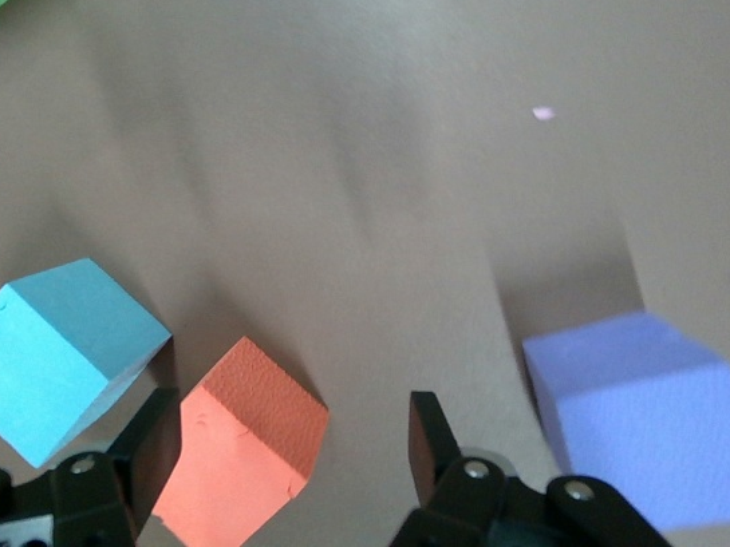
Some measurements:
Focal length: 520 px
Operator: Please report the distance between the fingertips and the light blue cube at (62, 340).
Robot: roughly 11.6 centimetres
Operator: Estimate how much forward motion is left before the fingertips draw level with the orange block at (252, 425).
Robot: roughly 4.8 centimetres
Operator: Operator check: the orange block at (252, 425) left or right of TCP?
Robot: left
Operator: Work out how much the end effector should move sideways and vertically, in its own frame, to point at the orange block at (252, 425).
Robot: 2.1 centimetres left, 2.3 centimetres down
